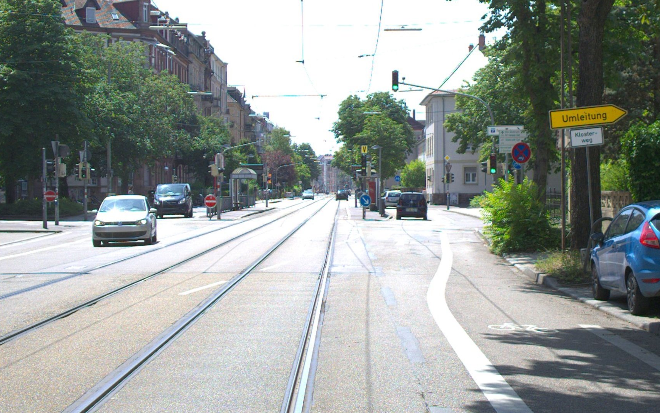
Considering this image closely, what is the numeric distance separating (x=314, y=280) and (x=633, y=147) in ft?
72.3

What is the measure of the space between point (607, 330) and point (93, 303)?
6689 mm

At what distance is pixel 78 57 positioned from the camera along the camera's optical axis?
7739 centimetres

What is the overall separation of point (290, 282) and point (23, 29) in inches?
2296

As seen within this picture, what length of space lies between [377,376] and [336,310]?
5876 mm

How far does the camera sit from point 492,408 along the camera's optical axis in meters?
9.26

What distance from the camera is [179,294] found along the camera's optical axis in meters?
18.7

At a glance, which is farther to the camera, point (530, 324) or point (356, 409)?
point (530, 324)

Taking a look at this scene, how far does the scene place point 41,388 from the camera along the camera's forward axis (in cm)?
989

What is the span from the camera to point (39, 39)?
76.8 m

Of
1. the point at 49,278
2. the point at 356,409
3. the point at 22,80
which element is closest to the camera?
the point at 356,409

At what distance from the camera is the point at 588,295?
2038 centimetres

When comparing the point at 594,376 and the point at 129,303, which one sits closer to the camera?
the point at 594,376

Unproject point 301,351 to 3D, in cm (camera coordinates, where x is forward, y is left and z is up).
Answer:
(1212, 27, -132)

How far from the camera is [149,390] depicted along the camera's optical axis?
989 cm

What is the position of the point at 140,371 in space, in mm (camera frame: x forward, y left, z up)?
(10885, 1561, -1349)

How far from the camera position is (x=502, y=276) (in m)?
24.1

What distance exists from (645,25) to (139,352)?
981 inches

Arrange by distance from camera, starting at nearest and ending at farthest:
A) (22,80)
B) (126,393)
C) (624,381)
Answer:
(126,393) → (624,381) → (22,80)

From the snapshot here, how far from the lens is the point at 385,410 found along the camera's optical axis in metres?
9.01

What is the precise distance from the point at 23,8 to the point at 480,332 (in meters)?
67.3

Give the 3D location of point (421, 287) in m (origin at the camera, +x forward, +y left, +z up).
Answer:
(20.18, -1.39, -1.23)
